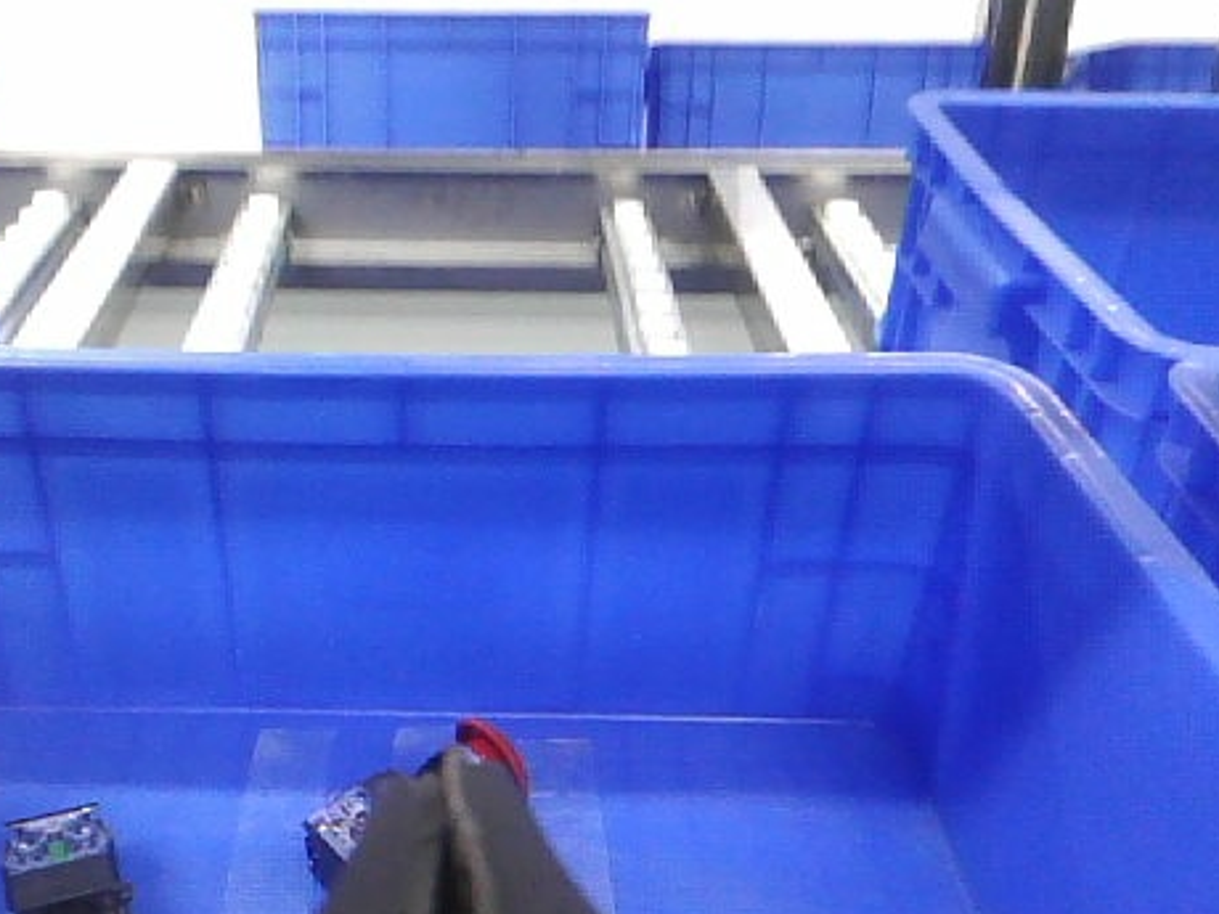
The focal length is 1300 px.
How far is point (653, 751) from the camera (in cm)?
52.1
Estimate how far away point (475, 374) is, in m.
0.45
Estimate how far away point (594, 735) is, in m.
0.53
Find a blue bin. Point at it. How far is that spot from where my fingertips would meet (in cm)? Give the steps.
Where the fingertips would meet: at (454, 870), depth ~ 11.7 cm
Blue bin: at (351, 80), depth ~ 145.7 cm
Forward = object depth - fingertip depth = 145.7 - 11.7 = 134.0 cm
Right of the fingertips ~ -8.1 cm
Down from the fingertips ~ -51.3 cm
Straight-line distance = sqrt(forward**2 + right**2 + down**2) = sqrt(134.0**2 + (-8.1)**2 + (-51.3)**2) = 143.7 cm
